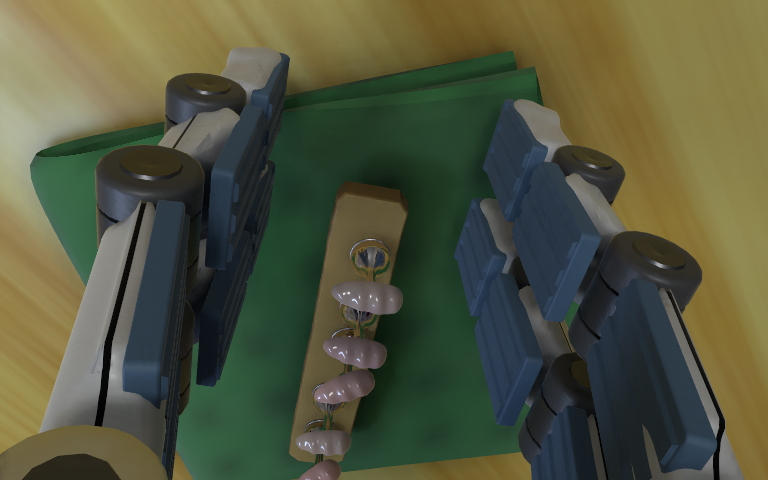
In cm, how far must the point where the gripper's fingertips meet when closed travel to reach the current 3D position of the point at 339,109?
3.9

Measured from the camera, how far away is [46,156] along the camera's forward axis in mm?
192

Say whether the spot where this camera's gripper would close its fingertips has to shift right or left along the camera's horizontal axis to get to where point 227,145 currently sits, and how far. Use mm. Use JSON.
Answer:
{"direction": "left", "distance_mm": 25}

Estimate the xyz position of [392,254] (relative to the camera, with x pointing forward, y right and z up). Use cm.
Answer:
(18.5, 0.2, -0.4)

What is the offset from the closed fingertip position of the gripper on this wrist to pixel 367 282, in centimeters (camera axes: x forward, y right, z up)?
(1.7, -0.4, -2.0)

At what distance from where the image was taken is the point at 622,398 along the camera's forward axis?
0.287 feet

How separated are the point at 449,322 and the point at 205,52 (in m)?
0.12

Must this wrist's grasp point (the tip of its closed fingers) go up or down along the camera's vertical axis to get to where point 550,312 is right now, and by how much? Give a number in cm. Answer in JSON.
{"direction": "down", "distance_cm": 2.2}

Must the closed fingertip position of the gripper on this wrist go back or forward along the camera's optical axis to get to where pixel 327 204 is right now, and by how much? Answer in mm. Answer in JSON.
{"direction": "forward", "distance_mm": 46}

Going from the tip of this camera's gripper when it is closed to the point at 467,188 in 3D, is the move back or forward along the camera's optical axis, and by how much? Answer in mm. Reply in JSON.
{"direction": "forward", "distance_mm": 43}

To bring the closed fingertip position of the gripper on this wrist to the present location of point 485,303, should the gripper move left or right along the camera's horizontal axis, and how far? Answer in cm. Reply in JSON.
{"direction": "right", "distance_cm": 2.4}

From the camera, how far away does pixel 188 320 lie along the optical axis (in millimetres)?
108

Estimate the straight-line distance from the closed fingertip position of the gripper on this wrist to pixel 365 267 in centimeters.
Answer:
3.4

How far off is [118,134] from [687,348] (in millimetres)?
166

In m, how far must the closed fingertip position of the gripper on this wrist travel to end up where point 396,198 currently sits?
0.03

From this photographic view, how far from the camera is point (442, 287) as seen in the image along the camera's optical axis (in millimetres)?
212

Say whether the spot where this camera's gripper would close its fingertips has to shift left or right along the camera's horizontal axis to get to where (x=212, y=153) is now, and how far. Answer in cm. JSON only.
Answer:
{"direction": "left", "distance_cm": 2.8}

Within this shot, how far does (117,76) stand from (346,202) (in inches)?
3.00

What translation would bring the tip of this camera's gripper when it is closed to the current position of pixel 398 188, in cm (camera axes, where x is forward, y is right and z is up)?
(4.3, 0.5, 0.6)

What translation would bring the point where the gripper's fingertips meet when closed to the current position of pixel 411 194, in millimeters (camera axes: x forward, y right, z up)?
(44, 9, 5)
